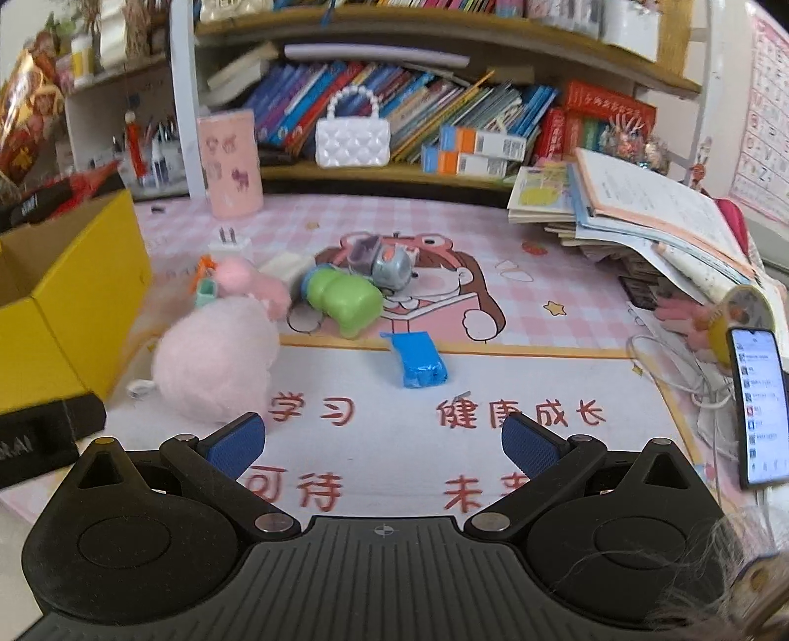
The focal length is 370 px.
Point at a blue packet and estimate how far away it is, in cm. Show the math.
Pixel: (417, 359)
Endpoints: (407, 332), (429, 386)
Size in pixels = √((429 − 407)² + (386 − 332)²) = 58 px
Physical size ≈ 4.6 cm
Distance = focal length × physical size ÷ size in pixels = 370 × 4.6 ÷ 58 = 29.3 cm
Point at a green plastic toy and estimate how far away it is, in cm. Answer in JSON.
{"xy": [347, 301], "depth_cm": 30.5}
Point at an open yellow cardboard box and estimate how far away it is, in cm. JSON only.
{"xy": [74, 306], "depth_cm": 21.0}
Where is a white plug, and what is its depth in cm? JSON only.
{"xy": [231, 242], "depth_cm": 35.2}
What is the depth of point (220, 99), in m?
0.526
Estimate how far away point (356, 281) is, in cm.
31.6
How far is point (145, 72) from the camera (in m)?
0.655
